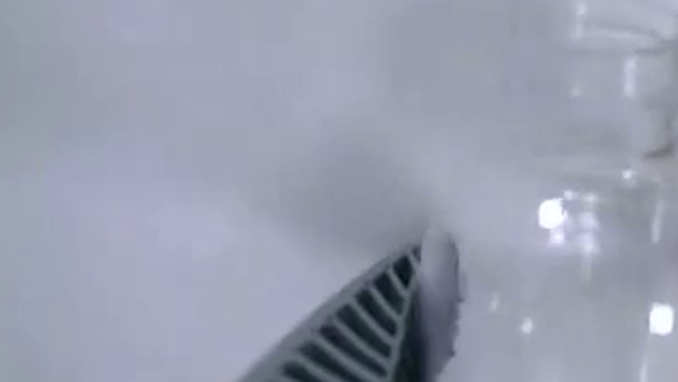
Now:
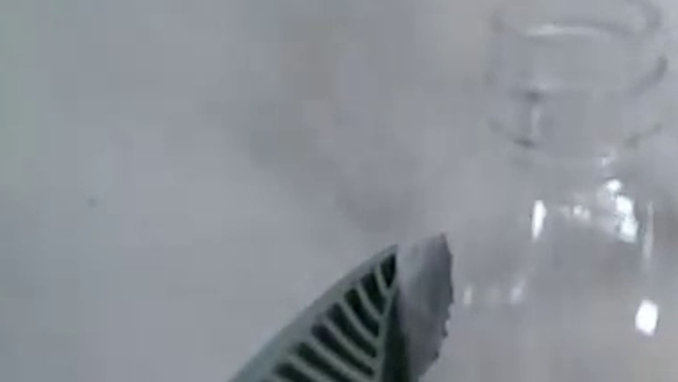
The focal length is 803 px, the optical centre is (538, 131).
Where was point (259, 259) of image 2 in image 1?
out of view
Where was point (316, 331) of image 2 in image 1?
on the gripper
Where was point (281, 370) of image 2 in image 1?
on the gripper
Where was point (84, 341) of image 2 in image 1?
out of view
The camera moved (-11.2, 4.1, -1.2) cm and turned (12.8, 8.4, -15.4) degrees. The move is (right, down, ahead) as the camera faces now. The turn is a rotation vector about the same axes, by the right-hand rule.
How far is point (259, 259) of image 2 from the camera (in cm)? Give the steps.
Match in image 1: out of view, so can't triangulate
Estimated depth ≈ 12.9 cm
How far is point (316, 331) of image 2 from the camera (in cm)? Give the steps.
Match in image 1: it moves with the camera, so can't triangulate
Estimated depth ≈ 11.6 cm
